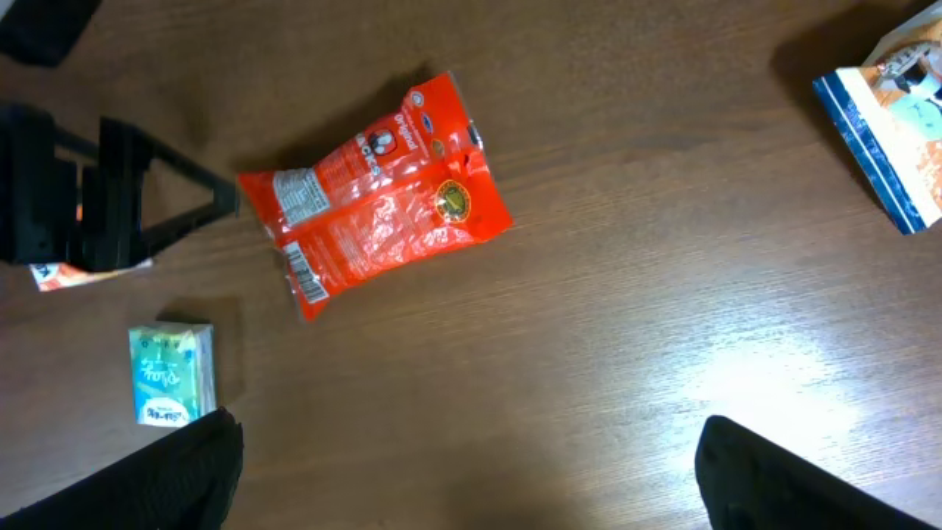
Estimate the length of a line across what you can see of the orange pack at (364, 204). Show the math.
True size ≈ 15.2 cm
Endpoints: (278, 246), (482, 148)
Size in the image = sqrt((482 - 278)^2 + (246 - 148)^2) = 226 px
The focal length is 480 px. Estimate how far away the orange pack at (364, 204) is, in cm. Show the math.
Distance from the camera = focal length * true size / size in the image = 480 * 15.2 / 226 = 32.3 cm
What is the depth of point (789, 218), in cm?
34.2
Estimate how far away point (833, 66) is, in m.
0.328
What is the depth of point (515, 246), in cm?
35.1
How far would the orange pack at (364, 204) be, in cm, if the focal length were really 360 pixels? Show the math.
Distance from the camera = focal length * true size / size in the image = 360 * 15.2 / 226 = 24.2 cm
